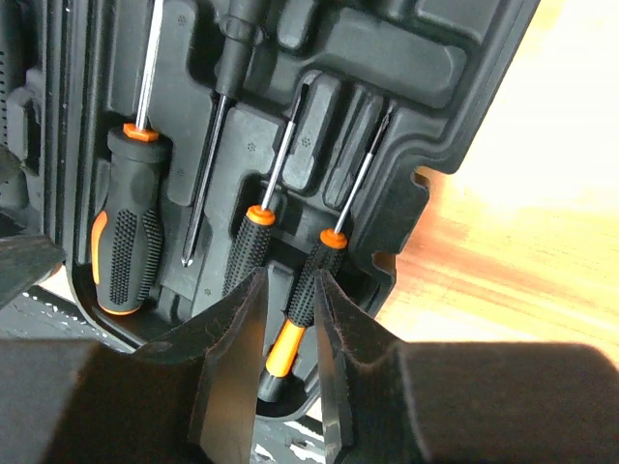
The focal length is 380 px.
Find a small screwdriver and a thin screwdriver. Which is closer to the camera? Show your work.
Small screwdriver: at (325, 256), depth ≈ 15.0 cm
Thin screwdriver: at (242, 23), depth ≈ 12.6 cm
Depths: 12.6 < 15.0
Closer to the camera: thin screwdriver
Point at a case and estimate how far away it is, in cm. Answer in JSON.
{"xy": [432, 58], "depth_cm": 13.1}
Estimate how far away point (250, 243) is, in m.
0.16
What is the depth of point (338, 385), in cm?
6.1
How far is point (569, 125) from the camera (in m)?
0.13
